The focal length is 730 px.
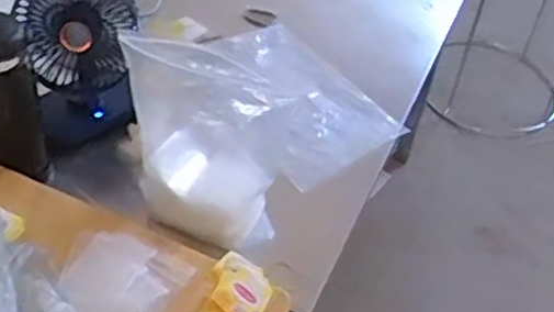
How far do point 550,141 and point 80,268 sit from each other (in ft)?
4.41

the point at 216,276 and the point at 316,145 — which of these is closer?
the point at 216,276

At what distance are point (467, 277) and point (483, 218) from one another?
0.562ft

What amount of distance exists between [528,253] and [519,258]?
1.11 inches

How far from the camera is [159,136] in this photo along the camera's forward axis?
2.674 ft

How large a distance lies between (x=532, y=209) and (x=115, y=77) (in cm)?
106.8

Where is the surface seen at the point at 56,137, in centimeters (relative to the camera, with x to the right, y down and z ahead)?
(-27.4, -2.2, 91.6)

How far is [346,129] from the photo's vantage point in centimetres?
100.2

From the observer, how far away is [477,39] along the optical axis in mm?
1991

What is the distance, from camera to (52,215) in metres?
0.82

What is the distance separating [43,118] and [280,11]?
0.78 m

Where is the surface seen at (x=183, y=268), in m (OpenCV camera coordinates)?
(-0.096, 0.116, 0.759)

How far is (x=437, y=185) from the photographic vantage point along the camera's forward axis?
5.415 feet

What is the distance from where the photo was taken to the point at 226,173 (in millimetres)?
816

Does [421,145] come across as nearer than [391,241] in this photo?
No

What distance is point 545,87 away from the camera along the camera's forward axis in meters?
2.08

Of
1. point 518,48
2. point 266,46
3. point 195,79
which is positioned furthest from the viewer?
point 518,48

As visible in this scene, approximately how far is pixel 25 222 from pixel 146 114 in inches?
7.02

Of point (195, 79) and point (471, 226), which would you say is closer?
point (195, 79)

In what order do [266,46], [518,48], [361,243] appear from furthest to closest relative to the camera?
[518,48], [361,243], [266,46]

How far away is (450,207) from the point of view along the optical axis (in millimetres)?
1611

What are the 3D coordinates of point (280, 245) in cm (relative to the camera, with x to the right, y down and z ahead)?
(0.4, 10.6, 87.2)

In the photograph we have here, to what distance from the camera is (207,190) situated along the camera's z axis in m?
0.82
